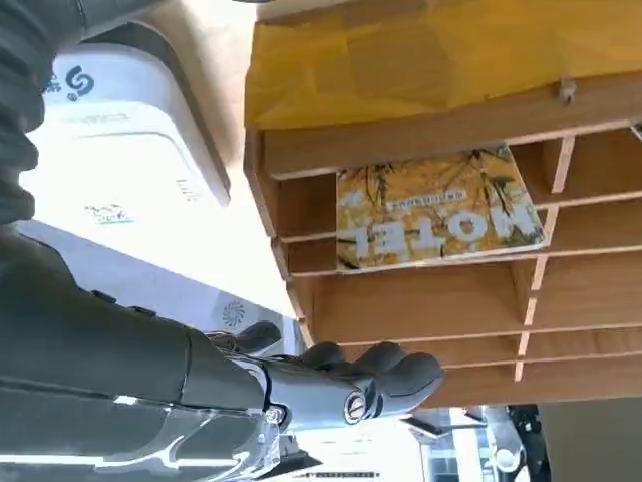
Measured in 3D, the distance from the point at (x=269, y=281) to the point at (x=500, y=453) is 172 cm.
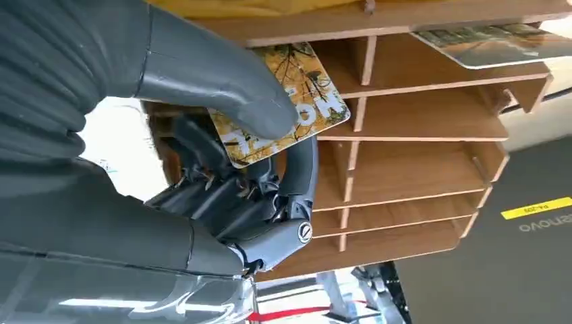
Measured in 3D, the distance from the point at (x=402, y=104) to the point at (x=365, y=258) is 13 cm.
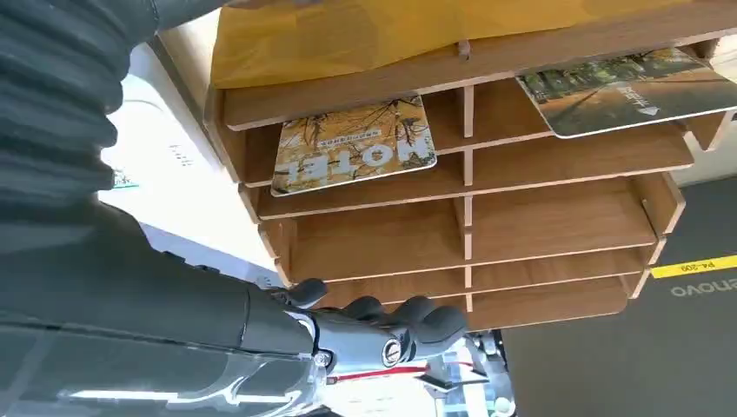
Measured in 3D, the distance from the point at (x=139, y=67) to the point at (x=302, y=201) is 10 cm.
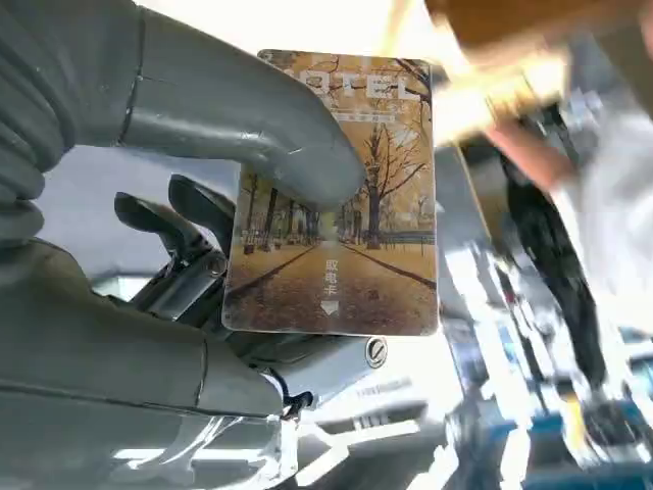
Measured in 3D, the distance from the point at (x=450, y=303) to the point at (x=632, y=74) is 345 cm.
